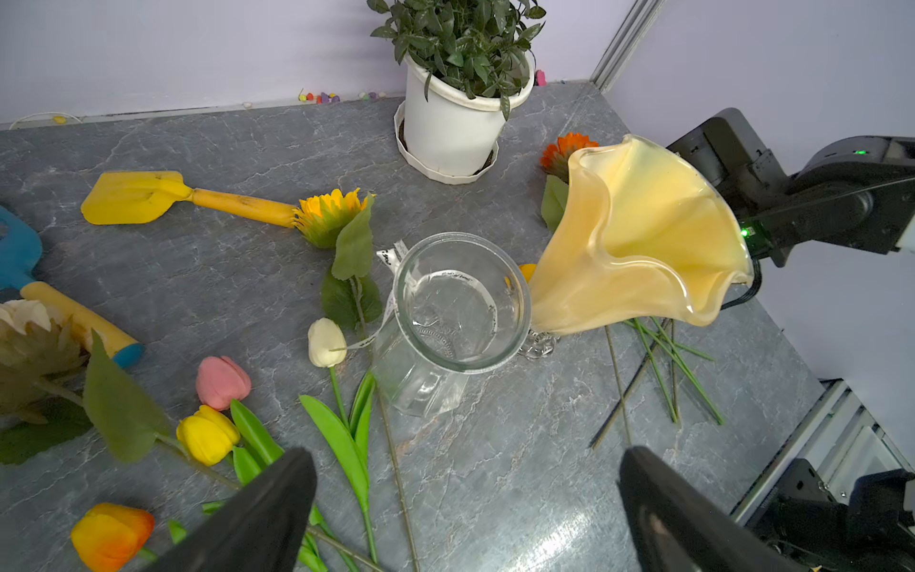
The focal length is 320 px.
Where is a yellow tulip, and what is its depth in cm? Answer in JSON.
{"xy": [208, 434], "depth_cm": 26.0}
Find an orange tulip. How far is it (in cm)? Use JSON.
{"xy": [112, 531], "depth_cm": 22.8}
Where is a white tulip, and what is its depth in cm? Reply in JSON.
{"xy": [325, 336], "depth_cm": 31.3}
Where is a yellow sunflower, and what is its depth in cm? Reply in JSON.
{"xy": [325, 213], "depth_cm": 33.8}
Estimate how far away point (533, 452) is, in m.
0.356
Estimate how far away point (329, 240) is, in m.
0.361
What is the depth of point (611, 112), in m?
0.698
